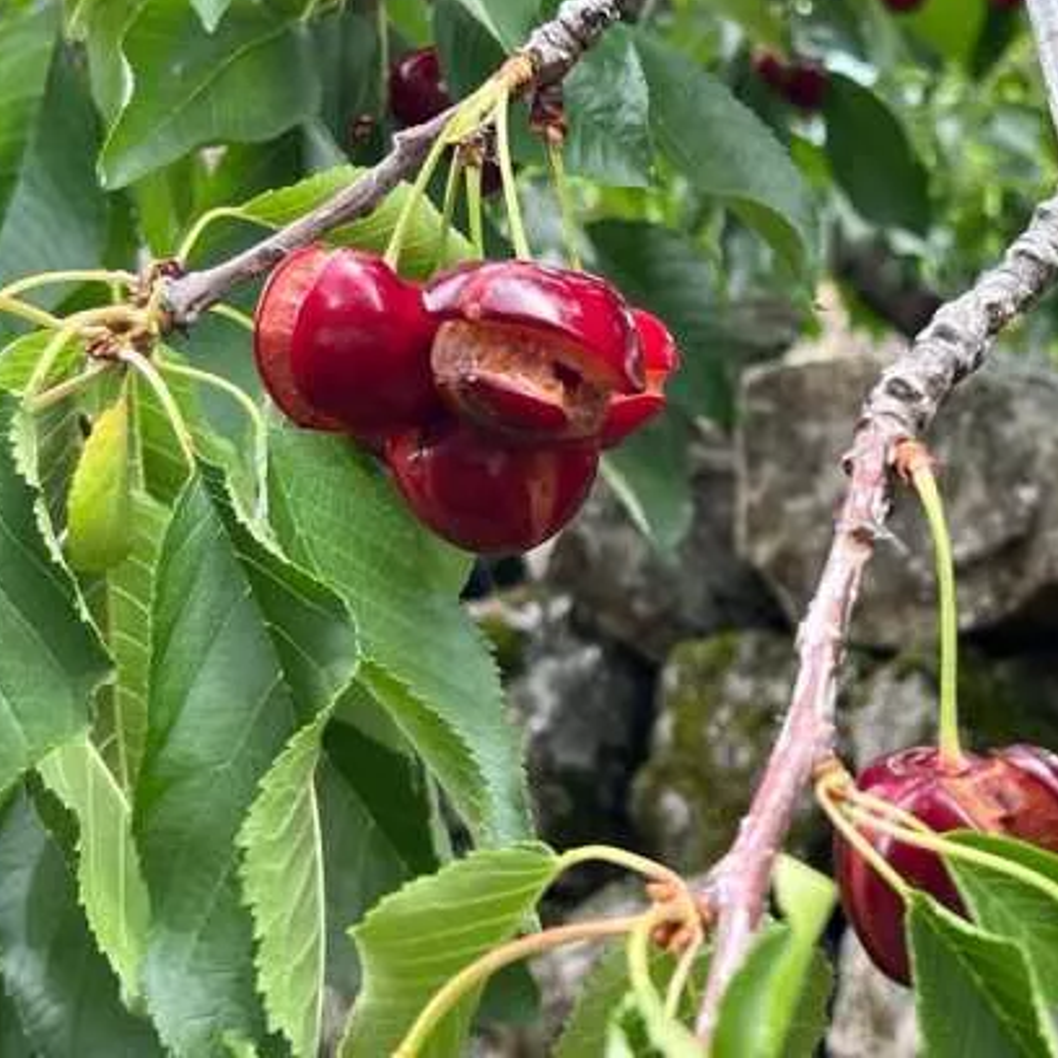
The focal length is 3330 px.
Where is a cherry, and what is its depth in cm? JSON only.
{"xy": [955, 805], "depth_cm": 39.0}
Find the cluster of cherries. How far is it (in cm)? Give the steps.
Position in the image: (465, 379)
Edge pixels: (258, 328), (646, 421)
Size in pixels = √((646 - 258)² + (421 - 328)²) = 399 px
Real size ≈ 5.4 cm
Depth = focal length × real size / size in pixels = 3330 × 5.4 / 399 = 45.1 cm
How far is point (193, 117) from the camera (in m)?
0.639
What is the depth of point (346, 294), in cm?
44.3
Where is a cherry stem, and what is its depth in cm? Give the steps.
Position in the image: (945, 597)
Edge pixels: (916, 442), (958, 763)
Size in pixels = √((958 - 916)² + (763 - 442)²) = 324 px
Real size ≈ 3.6 cm
Depth = focal length × real size / size in pixels = 3330 × 3.6 / 324 = 37.0 cm
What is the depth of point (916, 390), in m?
0.388
